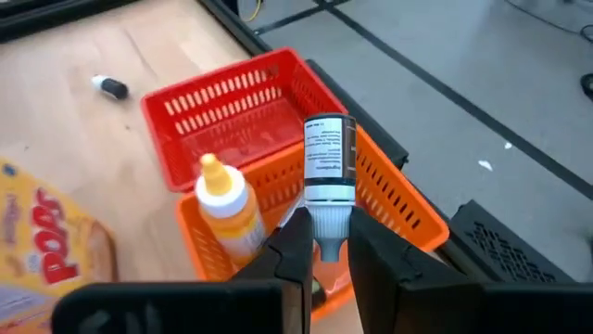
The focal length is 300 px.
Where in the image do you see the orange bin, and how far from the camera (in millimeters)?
[408, 209], 212 millimeters

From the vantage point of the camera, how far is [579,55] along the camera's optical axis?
1653 mm

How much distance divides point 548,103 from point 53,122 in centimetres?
189.6

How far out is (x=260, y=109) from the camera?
32.6cm

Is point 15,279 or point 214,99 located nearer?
point 15,279

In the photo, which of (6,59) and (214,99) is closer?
(214,99)

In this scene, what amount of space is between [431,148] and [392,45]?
0.75 meters

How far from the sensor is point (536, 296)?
1.35 inches

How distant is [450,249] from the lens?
0.736ft

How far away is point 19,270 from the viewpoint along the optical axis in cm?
14.3

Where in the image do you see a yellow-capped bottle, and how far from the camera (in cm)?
(225,199), 15.9 cm

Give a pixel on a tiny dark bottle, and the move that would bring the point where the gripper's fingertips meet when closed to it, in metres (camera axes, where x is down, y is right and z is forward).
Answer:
(330, 153), offset (-0.023, 0.000, -0.014)

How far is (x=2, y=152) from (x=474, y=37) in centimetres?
213.2

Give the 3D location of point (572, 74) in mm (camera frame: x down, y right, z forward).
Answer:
(-497, 1448, 1566)

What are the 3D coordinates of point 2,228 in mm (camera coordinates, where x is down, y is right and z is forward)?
(28, -141, 142)

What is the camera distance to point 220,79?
28.5cm

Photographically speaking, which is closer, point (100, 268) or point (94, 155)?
point (100, 268)

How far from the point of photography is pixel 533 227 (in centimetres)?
110.0

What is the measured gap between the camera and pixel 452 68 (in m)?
1.62

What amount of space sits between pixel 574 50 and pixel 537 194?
1095mm

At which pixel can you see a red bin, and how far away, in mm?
[232, 116], 317 mm
